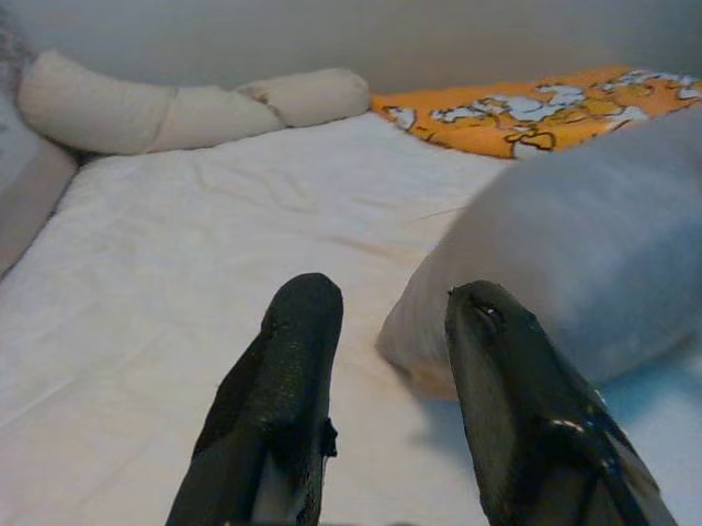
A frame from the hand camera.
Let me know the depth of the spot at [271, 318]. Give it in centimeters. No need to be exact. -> Approx. 8 cm.
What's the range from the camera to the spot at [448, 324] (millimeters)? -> Approx. 104 mm.
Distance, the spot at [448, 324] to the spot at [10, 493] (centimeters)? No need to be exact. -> Approx. 38 cm.
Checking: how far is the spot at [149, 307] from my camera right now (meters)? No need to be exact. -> Approx. 0.50 m.
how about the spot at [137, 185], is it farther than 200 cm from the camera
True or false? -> False.
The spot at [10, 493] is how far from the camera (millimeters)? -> Approx. 322 mm.
